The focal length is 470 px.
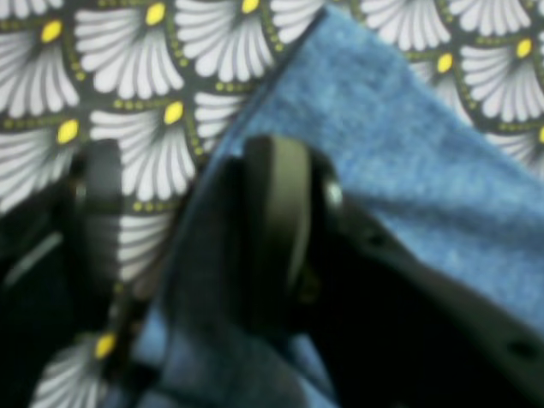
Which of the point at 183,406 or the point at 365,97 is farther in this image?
the point at 365,97

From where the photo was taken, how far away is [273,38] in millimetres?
129

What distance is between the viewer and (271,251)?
95 mm

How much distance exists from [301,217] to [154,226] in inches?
1.40

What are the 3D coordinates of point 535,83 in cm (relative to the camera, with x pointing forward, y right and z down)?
(15.4, 7.7, -3.6)

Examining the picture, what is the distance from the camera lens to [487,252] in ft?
0.468

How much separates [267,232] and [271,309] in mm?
17

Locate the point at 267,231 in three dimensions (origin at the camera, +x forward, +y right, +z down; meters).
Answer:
(0.094, -0.001, 0.005)

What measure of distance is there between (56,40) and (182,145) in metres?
0.041

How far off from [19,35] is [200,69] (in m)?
0.047

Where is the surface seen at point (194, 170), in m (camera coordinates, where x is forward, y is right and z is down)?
(0.118, -0.020, -0.009)

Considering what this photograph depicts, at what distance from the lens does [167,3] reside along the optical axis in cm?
12.0

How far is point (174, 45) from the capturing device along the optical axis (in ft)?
0.392

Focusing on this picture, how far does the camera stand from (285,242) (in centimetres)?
9.5

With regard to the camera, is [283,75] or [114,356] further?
[283,75]

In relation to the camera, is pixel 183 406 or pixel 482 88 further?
pixel 482 88

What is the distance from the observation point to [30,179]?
104 millimetres

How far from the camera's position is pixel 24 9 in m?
0.107

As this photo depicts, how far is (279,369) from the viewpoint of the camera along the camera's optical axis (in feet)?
0.355

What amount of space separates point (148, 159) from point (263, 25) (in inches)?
1.94

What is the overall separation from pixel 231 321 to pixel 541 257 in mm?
94
